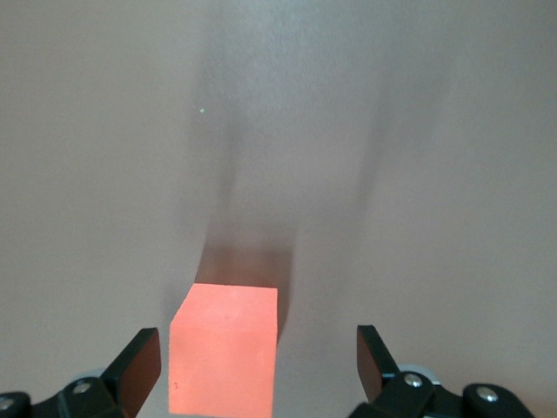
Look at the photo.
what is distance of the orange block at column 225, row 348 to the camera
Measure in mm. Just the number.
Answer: 187
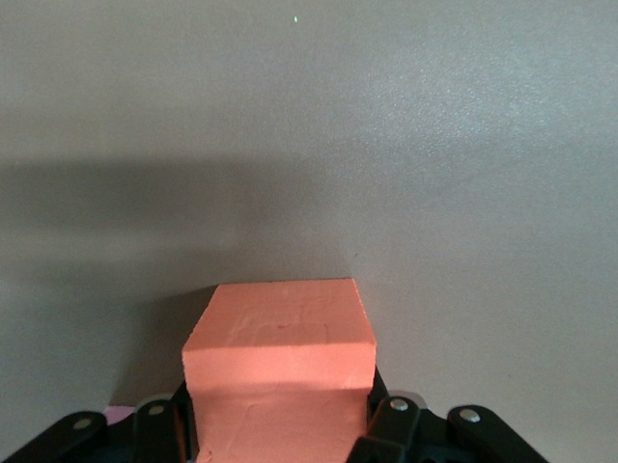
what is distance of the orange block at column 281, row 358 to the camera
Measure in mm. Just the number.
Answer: 115
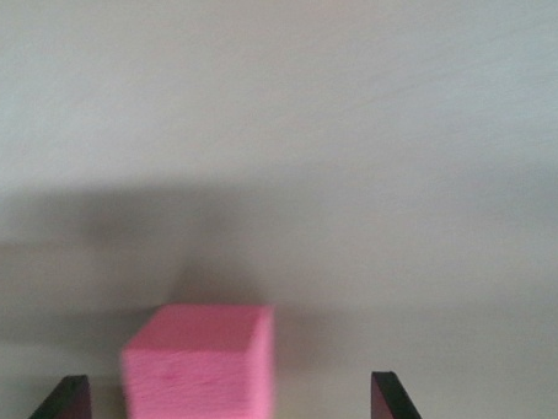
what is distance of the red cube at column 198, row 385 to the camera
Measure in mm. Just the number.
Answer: 210
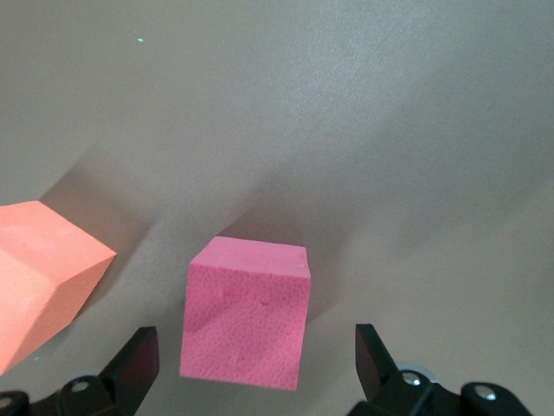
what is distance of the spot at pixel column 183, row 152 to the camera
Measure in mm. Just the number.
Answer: 211
